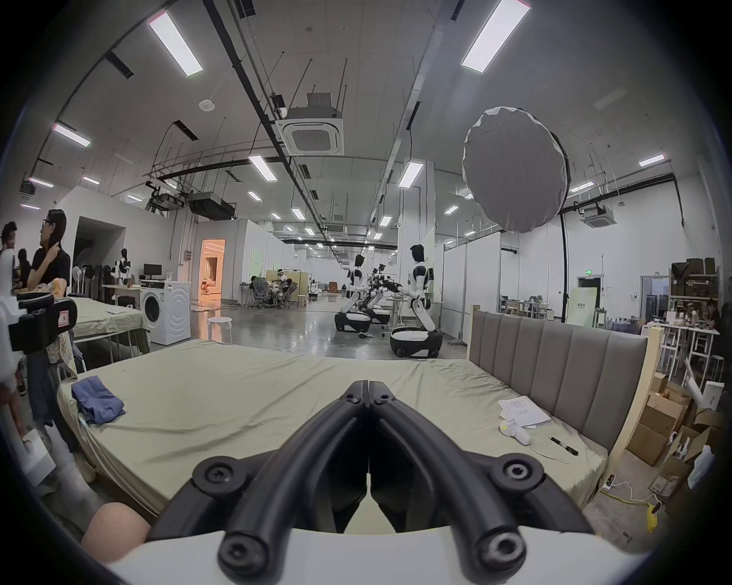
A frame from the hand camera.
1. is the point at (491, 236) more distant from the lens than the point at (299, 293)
no
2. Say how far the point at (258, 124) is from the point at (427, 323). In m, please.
6.52
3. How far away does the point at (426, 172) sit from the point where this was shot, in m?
6.48
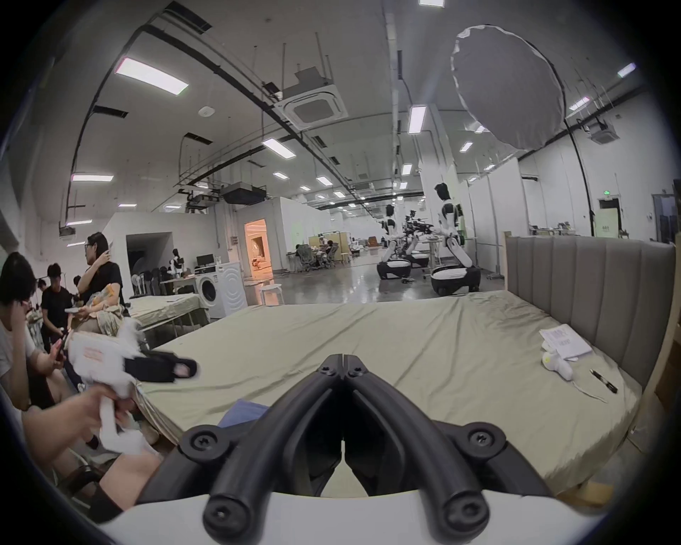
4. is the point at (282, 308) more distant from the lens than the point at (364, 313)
yes
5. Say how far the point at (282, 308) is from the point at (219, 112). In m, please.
6.32
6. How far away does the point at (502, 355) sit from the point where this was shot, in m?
0.47
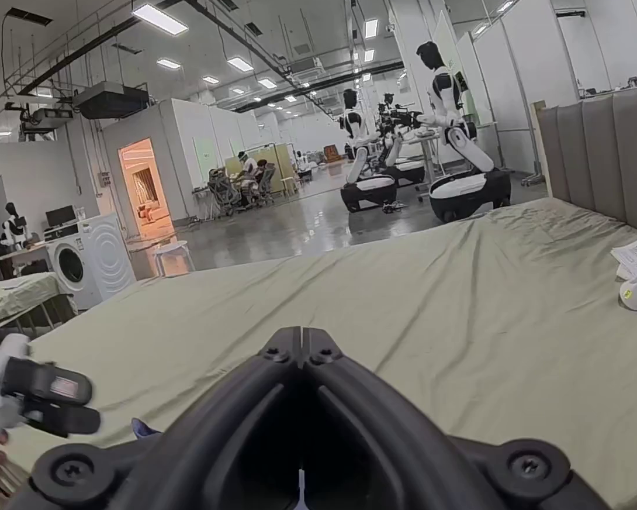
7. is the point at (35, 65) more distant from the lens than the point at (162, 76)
no
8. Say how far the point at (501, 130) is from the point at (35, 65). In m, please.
9.80
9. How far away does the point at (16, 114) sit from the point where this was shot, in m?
5.18
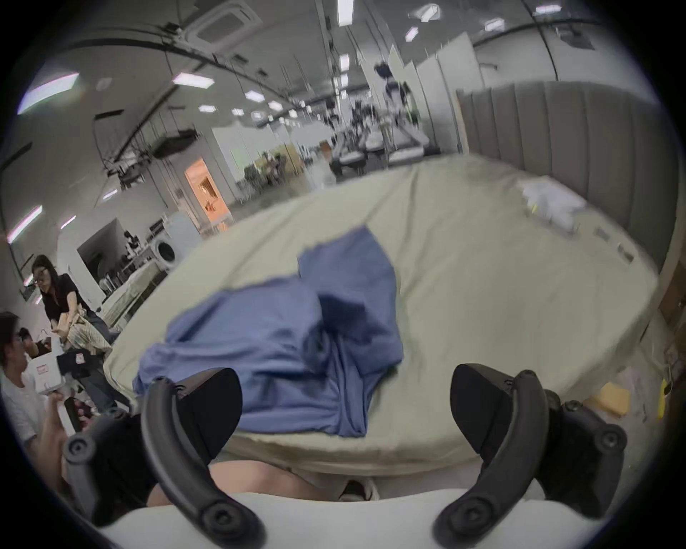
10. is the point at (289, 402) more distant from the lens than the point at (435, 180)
no
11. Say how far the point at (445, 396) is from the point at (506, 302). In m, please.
0.15
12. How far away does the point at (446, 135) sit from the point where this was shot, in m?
2.85
